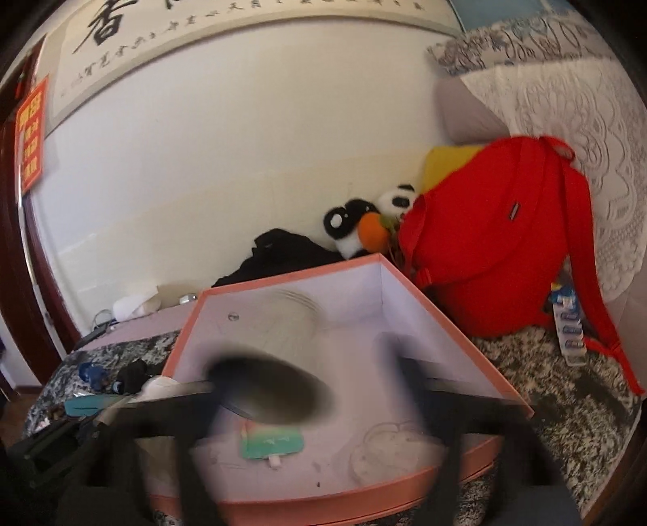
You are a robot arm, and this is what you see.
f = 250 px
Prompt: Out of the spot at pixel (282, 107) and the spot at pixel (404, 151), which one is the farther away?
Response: Of the spot at pixel (282, 107) and the spot at pixel (404, 151), the one farther from the camera is the spot at pixel (404, 151).

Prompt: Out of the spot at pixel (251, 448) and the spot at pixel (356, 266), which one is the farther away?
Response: Of the spot at pixel (251, 448) and the spot at pixel (356, 266), the one farther from the camera is the spot at pixel (356, 266).

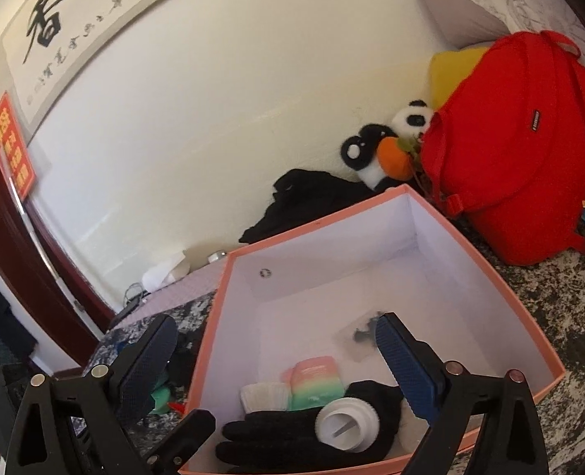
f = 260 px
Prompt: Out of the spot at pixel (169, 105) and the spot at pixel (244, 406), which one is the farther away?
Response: Of the spot at pixel (169, 105) and the spot at pixel (244, 406), the one farther from the camera is the spot at pixel (169, 105).

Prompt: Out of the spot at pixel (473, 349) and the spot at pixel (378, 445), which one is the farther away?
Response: Of the spot at pixel (473, 349) and the spot at pixel (378, 445), the one farther from the camera is the spot at pixel (473, 349).

